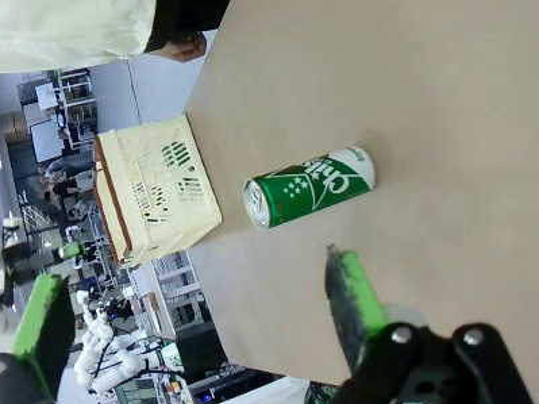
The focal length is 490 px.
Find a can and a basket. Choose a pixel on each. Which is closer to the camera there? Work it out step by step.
Can: pixel (287, 195), depth ~ 45.2 cm
Basket: pixel (154, 192), depth ~ 97.6 cm
Comparison: 45.2 < 97.6
Answer: can
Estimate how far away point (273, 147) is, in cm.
70.7
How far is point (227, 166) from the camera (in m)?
0.908
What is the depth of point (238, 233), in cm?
93.1
